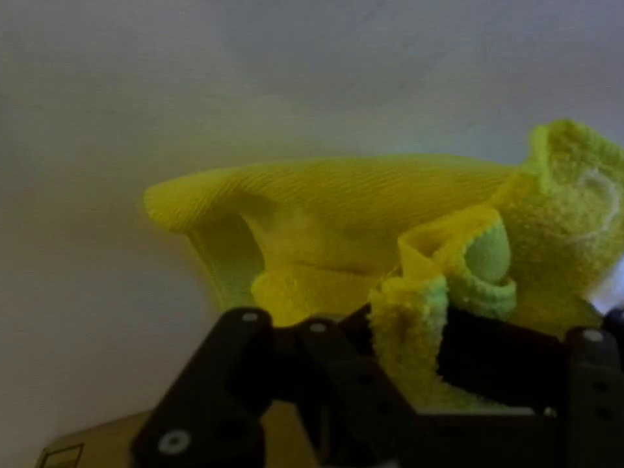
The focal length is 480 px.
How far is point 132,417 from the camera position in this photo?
0.372 m

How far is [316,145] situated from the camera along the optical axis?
0.244 meters

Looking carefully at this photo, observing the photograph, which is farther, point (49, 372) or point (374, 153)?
point (49, 372)

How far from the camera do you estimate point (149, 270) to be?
288 millimetres

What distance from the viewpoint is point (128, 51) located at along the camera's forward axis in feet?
0.699

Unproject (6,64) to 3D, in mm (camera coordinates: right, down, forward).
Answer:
(-136, -76, 215)

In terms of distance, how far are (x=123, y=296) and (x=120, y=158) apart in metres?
0.099

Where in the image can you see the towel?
[340,202]

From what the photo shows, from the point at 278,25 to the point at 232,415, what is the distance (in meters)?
0.172

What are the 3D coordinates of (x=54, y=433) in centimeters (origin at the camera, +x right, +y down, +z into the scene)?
(-20.7, 16.0, 38.4)

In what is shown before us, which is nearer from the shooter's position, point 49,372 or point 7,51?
point 7,51

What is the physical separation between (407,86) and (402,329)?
0.141 meters

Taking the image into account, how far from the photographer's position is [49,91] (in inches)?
8.76

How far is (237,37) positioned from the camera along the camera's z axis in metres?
0.211

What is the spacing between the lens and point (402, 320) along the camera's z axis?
12.7 centimetres

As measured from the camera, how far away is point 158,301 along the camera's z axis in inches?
11.97

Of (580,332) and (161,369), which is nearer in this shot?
(580,332)

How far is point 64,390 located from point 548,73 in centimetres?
37.5
